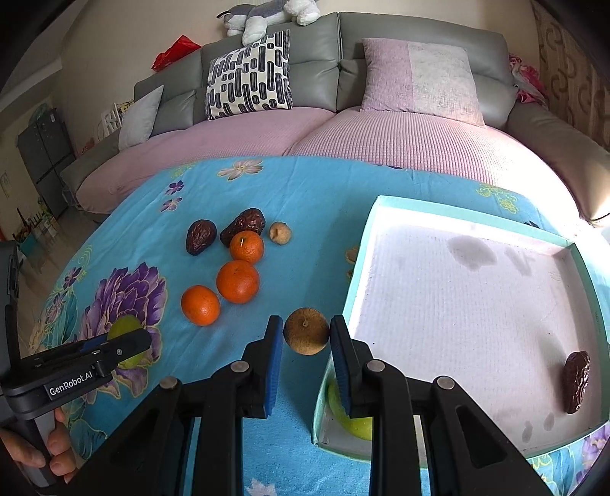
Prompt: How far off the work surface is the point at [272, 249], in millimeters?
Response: Roughly 0 millimetres.

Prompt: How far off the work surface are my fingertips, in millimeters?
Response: Roughly 49 millimetres.

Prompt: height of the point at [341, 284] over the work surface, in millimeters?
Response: Roughly 0 millimetres.

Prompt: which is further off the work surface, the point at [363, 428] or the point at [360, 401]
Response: The point at [360, 401].

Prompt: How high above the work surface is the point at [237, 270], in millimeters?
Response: Roughly 26 millimetres.

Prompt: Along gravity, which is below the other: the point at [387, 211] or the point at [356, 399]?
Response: The point at [387, 211].

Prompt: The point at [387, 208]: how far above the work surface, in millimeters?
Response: Roughly 20 millimetres.

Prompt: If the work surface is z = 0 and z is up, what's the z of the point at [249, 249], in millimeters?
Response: Roughly 17 millimetres.

